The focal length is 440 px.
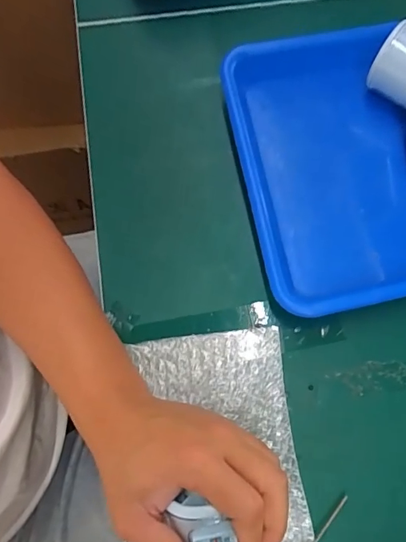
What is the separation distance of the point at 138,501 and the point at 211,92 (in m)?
0.343

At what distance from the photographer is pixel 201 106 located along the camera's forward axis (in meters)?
0.412

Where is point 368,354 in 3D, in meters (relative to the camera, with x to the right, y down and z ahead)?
(0.133, 0.068, 0.328)

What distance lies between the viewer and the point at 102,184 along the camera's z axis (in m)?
0.403

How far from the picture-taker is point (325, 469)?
0.996 ft

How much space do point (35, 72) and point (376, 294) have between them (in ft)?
1.978

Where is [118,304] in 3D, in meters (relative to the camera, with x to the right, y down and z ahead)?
(-0.064, 0.029, 0.365)

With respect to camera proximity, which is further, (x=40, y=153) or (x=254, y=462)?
(x=40, y=153)

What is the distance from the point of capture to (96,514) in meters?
0.449

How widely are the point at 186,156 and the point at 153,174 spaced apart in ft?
0.108

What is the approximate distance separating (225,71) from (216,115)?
3.7 cm

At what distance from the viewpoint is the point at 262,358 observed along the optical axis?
0.336 metres

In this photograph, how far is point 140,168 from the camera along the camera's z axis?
405 mm

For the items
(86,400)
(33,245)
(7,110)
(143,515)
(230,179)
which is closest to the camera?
(143,515)

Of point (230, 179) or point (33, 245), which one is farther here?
point (230, 179)

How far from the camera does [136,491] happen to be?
25.1cm

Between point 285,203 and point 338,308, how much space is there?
11.9 cm

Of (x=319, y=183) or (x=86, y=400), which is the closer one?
(x=86, y=400)

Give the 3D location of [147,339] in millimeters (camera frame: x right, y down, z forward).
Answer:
(-40, 56, 352)

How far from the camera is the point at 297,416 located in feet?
1.053

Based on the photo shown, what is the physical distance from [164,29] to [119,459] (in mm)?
399

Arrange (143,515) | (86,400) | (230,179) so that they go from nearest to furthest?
(143,515) < (86,400) < (230,179)

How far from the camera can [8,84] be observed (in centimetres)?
70.9
